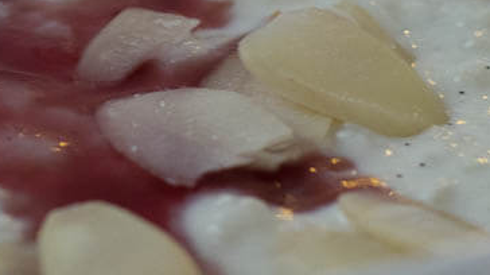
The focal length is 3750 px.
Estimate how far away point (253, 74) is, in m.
0.286
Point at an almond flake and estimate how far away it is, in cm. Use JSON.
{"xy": [342, 70], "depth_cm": 28.5}
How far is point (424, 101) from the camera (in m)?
0.284
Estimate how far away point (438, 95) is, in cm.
28.6
